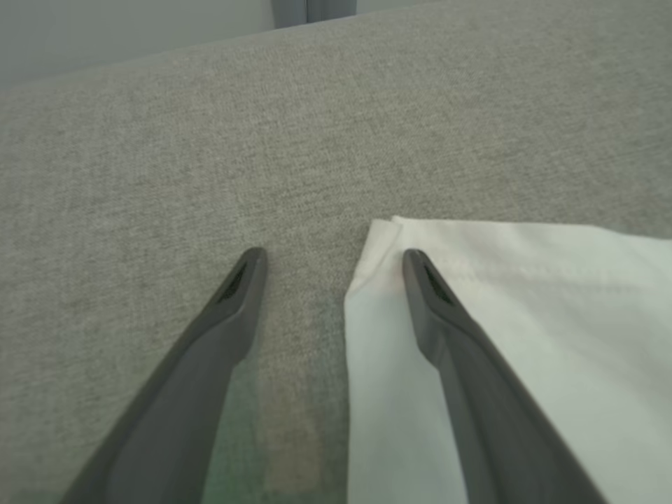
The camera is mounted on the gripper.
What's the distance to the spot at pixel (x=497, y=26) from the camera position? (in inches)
5.8 in

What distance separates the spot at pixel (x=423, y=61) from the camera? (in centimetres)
13.6 cm

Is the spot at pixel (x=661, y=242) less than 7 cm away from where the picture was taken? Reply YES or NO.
NO

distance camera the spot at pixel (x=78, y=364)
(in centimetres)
9.0 cm

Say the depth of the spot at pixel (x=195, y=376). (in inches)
2.7 in

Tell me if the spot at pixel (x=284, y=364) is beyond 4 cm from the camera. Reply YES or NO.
YES

